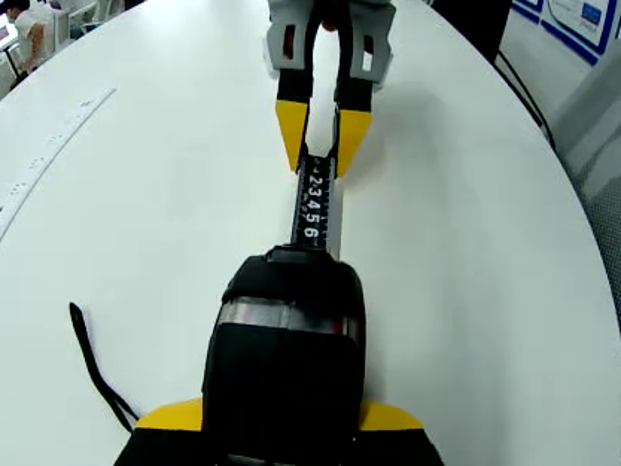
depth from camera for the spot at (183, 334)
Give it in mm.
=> 167
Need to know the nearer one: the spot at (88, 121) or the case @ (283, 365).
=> case @ (283, 365)
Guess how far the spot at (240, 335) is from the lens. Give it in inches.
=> 3.1
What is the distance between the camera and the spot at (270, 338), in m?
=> 0.079
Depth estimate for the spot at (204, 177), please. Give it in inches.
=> 9.6
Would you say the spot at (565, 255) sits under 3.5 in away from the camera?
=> No.
